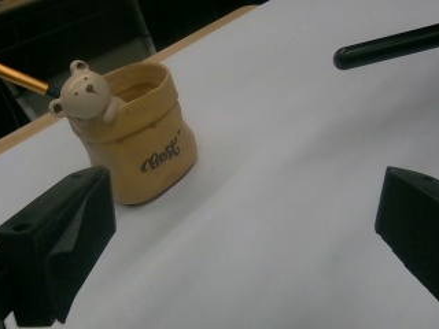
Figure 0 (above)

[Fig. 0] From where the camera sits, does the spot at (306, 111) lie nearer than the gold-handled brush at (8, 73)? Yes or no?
no
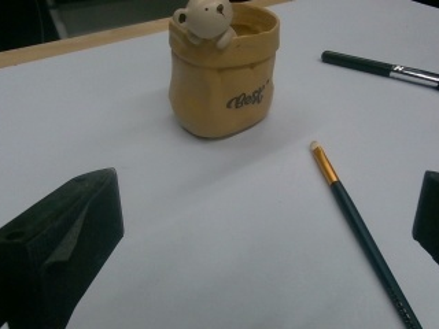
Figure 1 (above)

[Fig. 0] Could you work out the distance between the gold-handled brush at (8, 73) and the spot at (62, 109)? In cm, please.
4.8 centimeters
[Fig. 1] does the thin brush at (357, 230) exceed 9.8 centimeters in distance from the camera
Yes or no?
yes
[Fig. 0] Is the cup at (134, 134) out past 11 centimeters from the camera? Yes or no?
yes
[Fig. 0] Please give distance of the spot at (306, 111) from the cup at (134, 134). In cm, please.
15.5 centimeters
